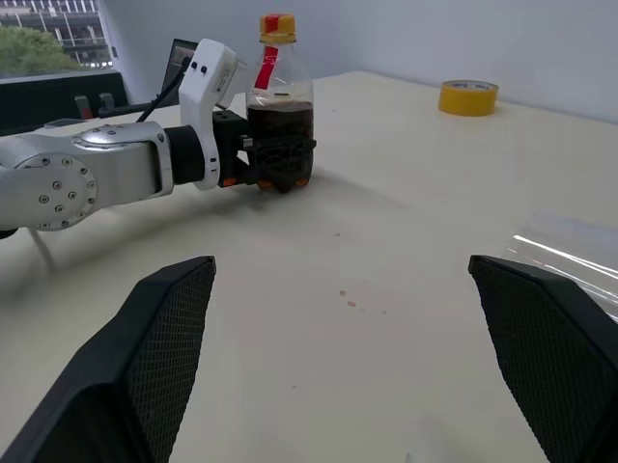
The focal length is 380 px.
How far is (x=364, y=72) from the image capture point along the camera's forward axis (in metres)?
0.81

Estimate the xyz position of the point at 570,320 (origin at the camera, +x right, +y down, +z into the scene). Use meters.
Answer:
(0.047, 0.016, 0.066)

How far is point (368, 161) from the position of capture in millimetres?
434

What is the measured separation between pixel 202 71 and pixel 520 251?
0.28 meters

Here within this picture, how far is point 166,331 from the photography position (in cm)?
7.1

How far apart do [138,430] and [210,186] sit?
279mm

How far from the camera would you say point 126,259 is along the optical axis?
0.29 metres

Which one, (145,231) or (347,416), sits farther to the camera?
(145,231)

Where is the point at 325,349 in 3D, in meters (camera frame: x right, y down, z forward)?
(0.013, 0.067, 0.216)

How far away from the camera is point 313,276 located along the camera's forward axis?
0.886ft

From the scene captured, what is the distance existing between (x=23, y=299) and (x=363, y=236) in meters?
0.25

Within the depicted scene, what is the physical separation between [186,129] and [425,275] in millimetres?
216

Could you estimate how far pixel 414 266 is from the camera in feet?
0.91

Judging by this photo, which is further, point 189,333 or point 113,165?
point 113,165

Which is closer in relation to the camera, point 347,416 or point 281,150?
point 347,416

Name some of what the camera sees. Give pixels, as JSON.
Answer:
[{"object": "small squat clear plastic bottle", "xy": [281, 91]}]

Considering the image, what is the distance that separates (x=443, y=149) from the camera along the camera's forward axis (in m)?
0.46

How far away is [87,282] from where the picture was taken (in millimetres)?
269
